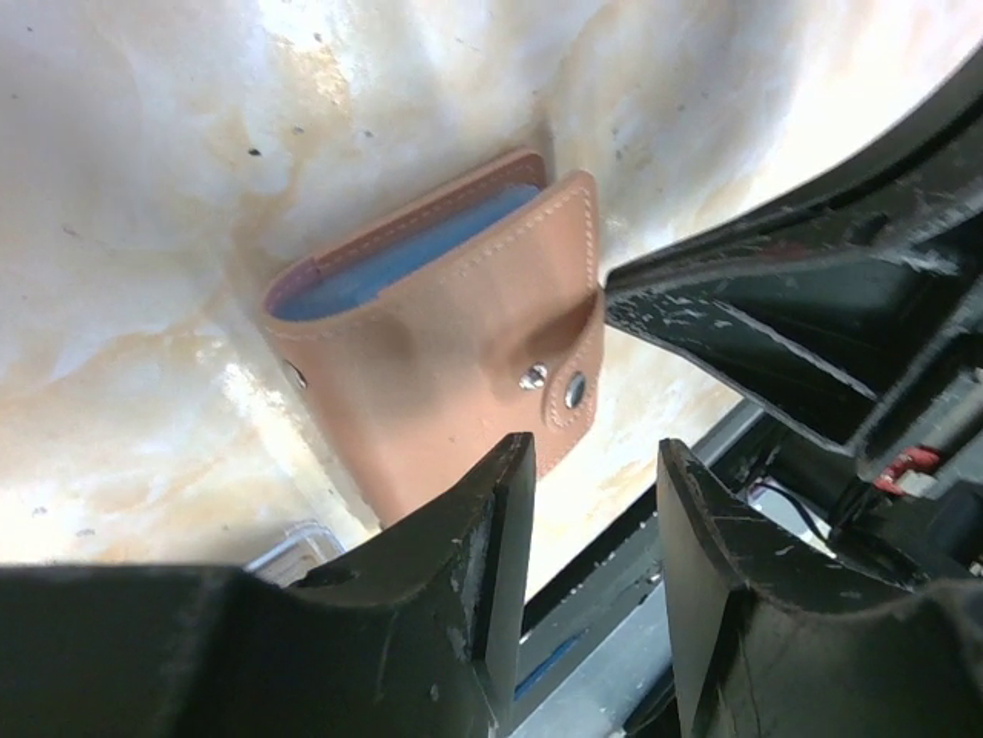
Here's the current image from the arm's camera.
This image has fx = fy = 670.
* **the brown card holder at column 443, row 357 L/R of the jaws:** left
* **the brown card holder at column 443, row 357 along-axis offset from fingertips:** 1.6 centimetres
